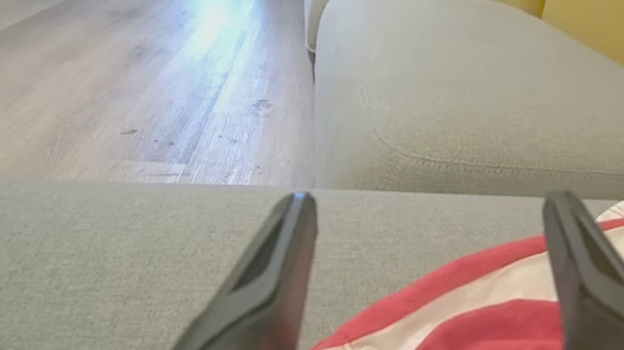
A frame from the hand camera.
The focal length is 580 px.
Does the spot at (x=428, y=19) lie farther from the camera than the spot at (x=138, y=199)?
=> yep
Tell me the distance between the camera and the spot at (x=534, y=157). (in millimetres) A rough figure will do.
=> 592 mm
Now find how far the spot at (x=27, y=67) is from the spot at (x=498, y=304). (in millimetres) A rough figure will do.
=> 1747 mm
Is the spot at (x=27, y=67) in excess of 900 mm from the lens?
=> yep
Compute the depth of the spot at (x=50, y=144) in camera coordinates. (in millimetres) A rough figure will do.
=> 1301 mm
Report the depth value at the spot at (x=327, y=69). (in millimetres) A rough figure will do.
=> 1069 mm
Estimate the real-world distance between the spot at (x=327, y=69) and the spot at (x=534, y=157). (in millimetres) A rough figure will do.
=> 548 mm
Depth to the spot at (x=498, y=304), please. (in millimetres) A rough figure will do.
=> 229 mm
